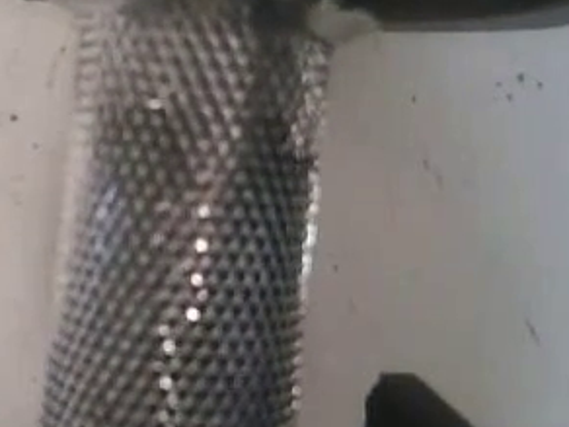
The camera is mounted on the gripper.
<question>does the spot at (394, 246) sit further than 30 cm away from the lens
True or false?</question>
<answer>false</answer>
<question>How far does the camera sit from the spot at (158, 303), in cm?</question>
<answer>That's 8.4 cm.</answer>
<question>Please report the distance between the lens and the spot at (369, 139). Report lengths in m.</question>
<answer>Depth: 0.144 m.</answer>
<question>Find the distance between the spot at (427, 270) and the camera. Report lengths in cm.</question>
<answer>The camera is 14.7 cm from the spot at (427, 270).</answer>
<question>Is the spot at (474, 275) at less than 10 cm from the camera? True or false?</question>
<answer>false</answer>
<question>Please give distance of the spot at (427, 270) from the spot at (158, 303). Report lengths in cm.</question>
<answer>Somewhere around 7.0 cm.</answer>
